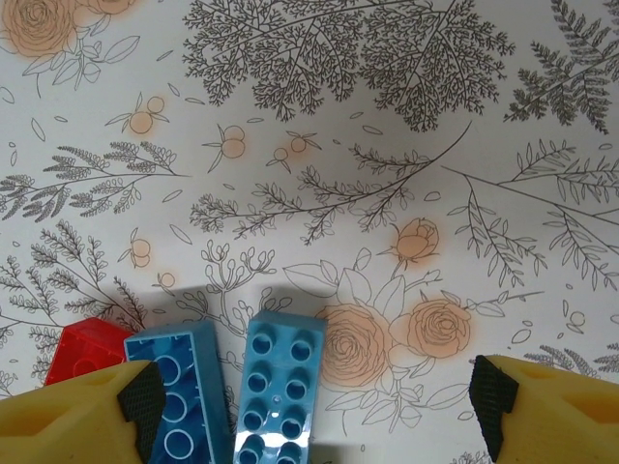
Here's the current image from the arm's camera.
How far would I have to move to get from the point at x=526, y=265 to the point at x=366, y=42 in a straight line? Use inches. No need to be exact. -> Around 5 inches, point to point.
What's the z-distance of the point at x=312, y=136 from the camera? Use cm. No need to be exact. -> Looks like 17 centimeters.
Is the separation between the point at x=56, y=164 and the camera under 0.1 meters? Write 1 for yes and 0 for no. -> 0
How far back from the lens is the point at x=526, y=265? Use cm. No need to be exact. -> 16 centimeters from the camera.
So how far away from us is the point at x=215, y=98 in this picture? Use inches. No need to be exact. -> Maybe 7 inches.
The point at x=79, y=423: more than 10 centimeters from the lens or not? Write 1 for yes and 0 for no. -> 0
